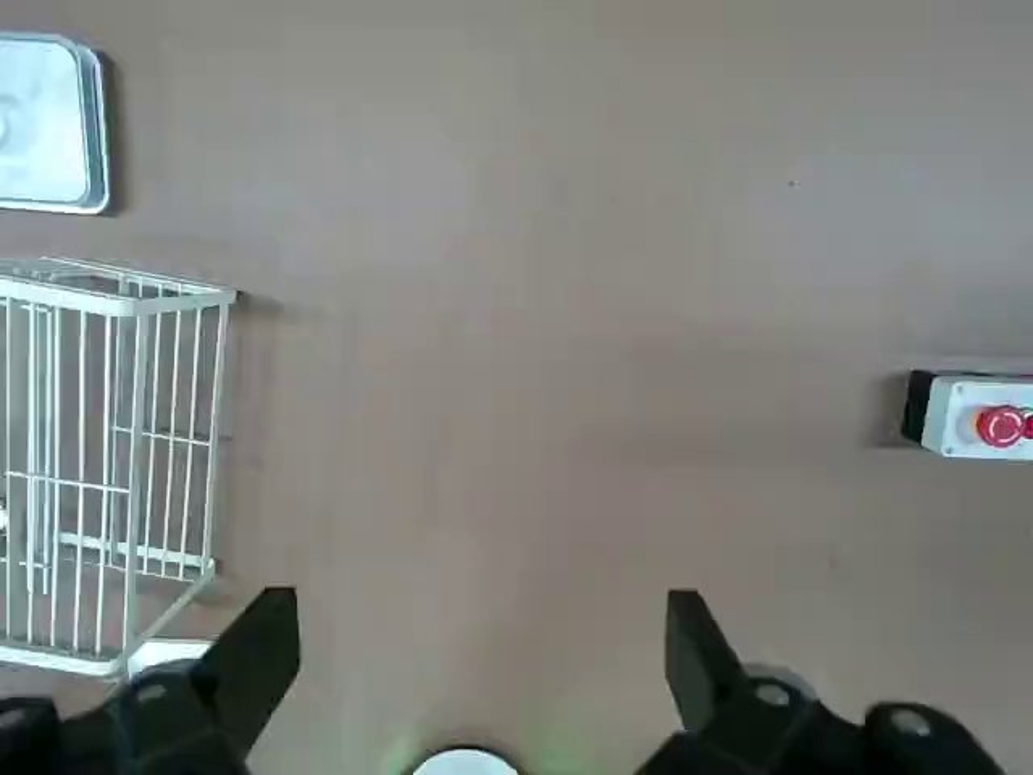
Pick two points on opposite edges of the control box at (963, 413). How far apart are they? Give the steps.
Physical size ~ 7.9 cm
Edges: (961, 457), (965, 371)
Size in the image = sqrt((965 - 961)**2 + (457 - 371)**2) = 86 px
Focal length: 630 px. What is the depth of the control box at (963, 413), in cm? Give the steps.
Depth = focal length * physical size / size in the image = 630 * 7.9 / 86 = 57.9 cm
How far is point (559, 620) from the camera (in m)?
0.688
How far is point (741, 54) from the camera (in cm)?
56.5
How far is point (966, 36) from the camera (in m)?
0.559
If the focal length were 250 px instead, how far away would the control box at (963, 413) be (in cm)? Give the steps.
Depth = focal length * physical size / size in the image = 250 * 7.9 / 86 = 23.0 cm
